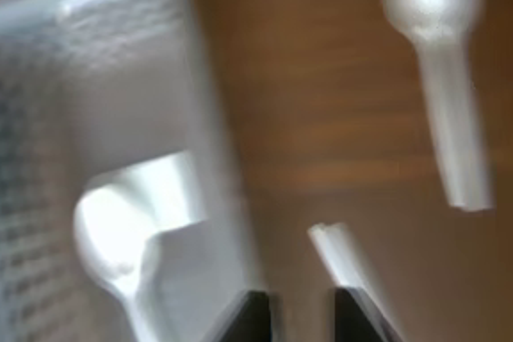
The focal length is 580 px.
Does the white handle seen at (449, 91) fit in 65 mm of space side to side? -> yes
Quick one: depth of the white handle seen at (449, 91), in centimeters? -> 36.1 cm
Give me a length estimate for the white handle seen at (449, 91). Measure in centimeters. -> 10.6 cm
